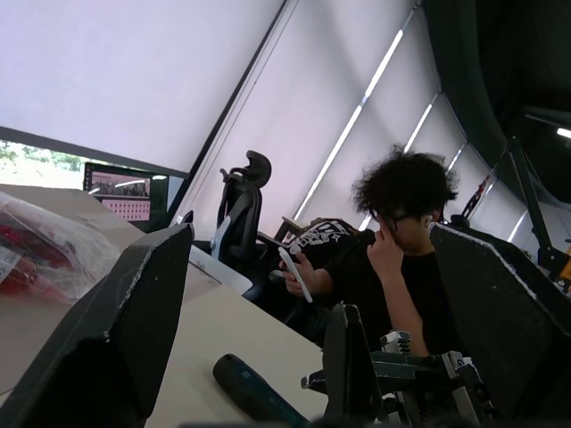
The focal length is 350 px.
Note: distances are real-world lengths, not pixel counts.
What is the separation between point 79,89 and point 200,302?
0.749 m

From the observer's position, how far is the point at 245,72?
166.3 cm

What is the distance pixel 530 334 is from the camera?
0.208ft

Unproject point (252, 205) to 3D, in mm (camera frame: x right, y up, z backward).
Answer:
(-119, 20, -1424)

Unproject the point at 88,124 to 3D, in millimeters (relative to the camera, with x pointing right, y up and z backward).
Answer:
(-571, 254, -1030)

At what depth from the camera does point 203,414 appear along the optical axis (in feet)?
1.175

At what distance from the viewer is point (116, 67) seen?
1.054 metres

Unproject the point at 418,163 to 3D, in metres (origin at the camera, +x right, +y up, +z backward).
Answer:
(0.339, 0.116, -0.863)

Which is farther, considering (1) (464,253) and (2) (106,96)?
(2) (106,96)

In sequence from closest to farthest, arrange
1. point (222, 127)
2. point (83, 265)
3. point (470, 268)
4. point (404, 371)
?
point (470, 268) → point (404, 371) → point (83, 265) → point (222, 127)

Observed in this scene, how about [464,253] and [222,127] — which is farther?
[222,127]

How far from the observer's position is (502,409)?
0.230 ft

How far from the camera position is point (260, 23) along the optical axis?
5.217ft

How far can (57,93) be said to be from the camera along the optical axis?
90.5 cm

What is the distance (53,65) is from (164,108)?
1.505 feet

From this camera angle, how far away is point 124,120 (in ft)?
3.804

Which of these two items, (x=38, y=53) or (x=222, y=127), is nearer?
(x=38, y=53)

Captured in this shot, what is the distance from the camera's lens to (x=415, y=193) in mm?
849

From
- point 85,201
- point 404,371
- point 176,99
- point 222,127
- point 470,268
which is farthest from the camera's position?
point 222,127

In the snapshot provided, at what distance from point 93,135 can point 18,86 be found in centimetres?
26.4

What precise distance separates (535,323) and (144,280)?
74 mm

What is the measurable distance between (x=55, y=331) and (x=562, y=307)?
0.295ft

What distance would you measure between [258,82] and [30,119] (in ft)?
3.543
